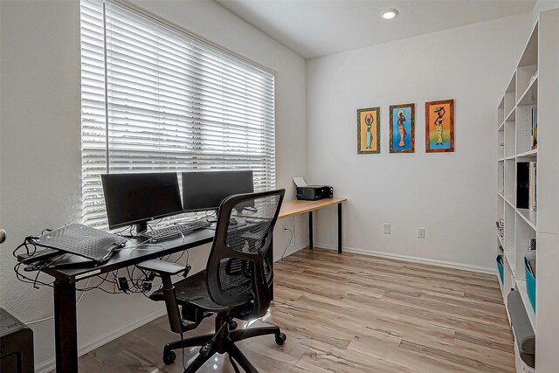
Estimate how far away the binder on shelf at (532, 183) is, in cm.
179.2
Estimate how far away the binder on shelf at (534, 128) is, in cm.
183.7
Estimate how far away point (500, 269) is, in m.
2.930
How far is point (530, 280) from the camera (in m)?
1.574
